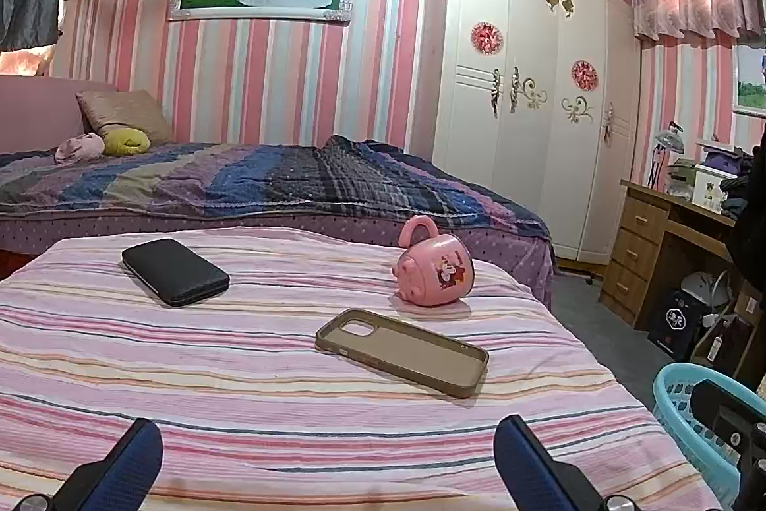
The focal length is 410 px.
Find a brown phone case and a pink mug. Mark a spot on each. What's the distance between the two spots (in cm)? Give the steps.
Brown phone case: pixel (408, 351), depth ≈ 35.5 cm
Pink mug: pixel (433, 271), depth ≈ 42.5 cm
Offset in the image plane ≈ 8.8 cm
Depth offset = 42.5 − 35.5 = 7.0 cm
Total distance = √(offset in the image plane² + depth offset²) = √(8.8² + 7.0²) = 11.2 cm
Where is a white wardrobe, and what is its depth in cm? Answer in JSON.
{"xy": [529, 80], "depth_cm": 199.5}
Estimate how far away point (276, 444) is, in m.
0.242
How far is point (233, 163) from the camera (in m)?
1.314
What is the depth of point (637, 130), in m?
2.076
